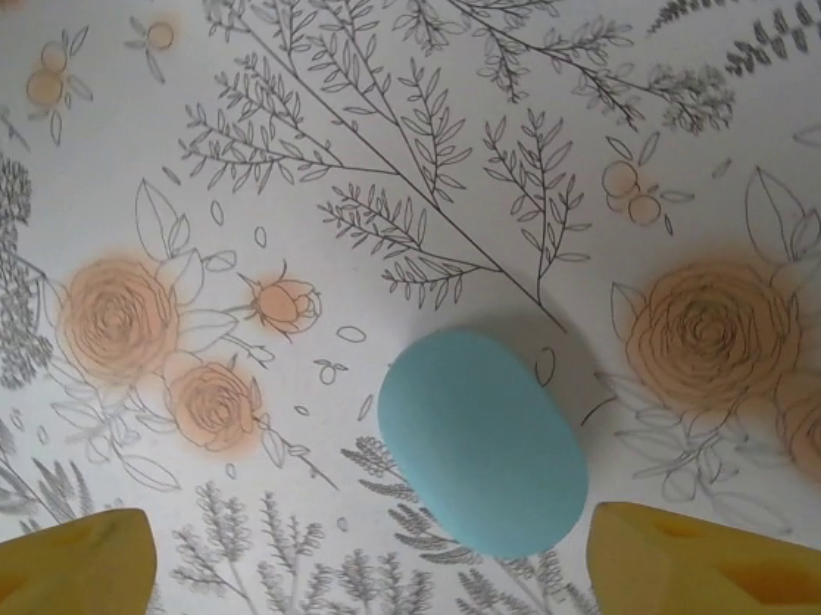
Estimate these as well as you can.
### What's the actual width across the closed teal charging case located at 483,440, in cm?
4.1

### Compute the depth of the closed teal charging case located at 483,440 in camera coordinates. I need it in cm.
13.8

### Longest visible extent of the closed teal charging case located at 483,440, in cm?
5.9

